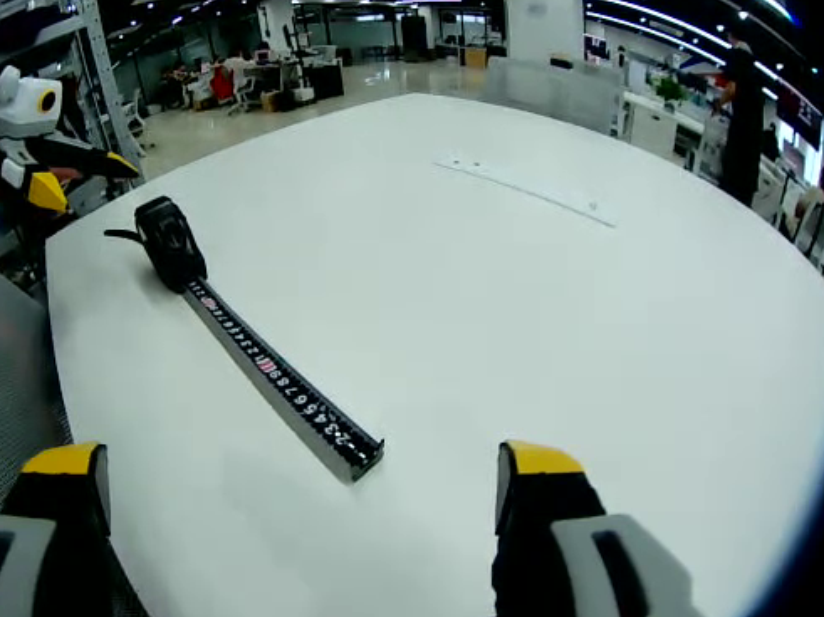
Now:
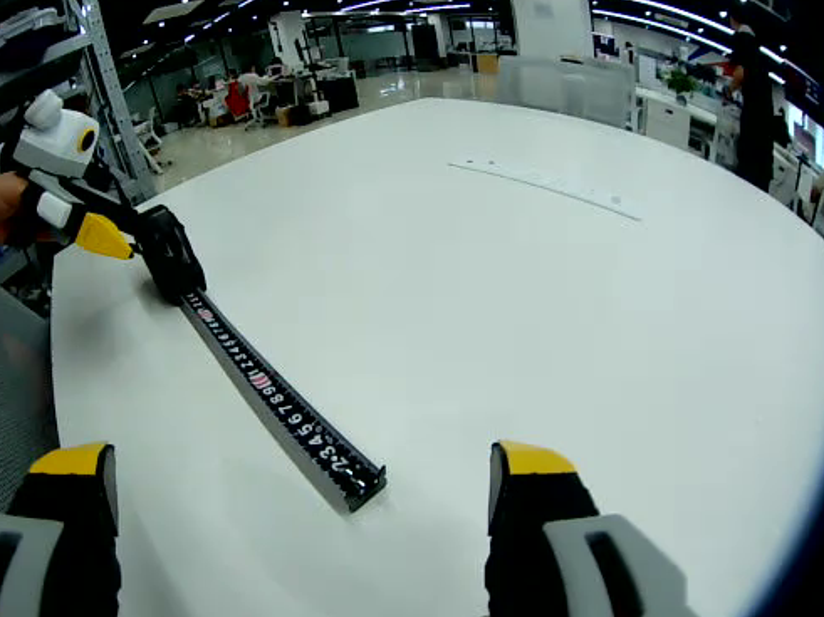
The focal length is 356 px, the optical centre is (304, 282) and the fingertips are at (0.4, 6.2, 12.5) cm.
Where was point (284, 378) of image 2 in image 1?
[288, 362]
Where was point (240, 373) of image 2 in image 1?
[247, 358]
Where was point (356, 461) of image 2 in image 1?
[357, 436]
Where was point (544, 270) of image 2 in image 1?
[525, 272]
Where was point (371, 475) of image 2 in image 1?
[371, 448]
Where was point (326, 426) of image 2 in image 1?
[329, 406]
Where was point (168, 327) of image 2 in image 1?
[171, 314]
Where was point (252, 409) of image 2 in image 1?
[259, 391]
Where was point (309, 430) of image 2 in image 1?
[314, 409]
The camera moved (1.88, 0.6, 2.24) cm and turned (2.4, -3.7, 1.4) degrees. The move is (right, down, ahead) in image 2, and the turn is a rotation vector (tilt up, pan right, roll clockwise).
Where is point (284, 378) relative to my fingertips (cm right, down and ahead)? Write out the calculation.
Same point in image 1: (288, 362)
Lens distortion: small
Corrected for the turn = (288, 362) rotated by (-2.4, 3.7, -1.4) degrees = (313, 378)
Parallax in x = 313 − 284 = 29 px
Pixels from centre = 313 − 304 = 9 px
Depth = (focal length × move right − pixels from centre × move ahead) / parallax = (356 × 1.88 − 9 × 2.24) / 29 = (669.28 − 20.16) / 29 = 649.12 / 29 = 22.4 cm
Right of the camera ≈ -1.3 cm
Down from the camera ≈ 6.2 cm
From the fingertips = (right, down, depth) − fingertips = (-1.3, 6.2, 22.4) − (0.4, 6.2, 12.5) = (-1.7, 0.0, 9.9) cm
If I closed now, would that point be between the fingertips? no
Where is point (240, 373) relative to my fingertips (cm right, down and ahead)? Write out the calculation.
Same point in image 1: (247, 358)
Lens distortion: small
Corrected for the turn = (247, 358) rotated by (-2.4, 3.7, -1.4) degrees = (272, 374)
Parallax in x = 272 − 240 = 32 px
Pixels from centre = 272 − 304 = -32 px
Depth = (focal length × move right − pixels from centre × move ahead) / parallax = (356 × 1.88 − (-32) × 2.24) / 32 = (669.28 − (-71.68)) / 32 = 740.96 / 32 = 23.2 cm
Right of the camera ≈ -4.3 cm
Down from the camera ≈ 6.1 cm
From the fingertips = (right, down, depth) − fingertips = (-4.3, 6.1, 23.2) − (0.4, 6.2, 12.5) = (-4.7, -0.1, 10.7) cm
If I closed now, would that point be between the fingertips? no
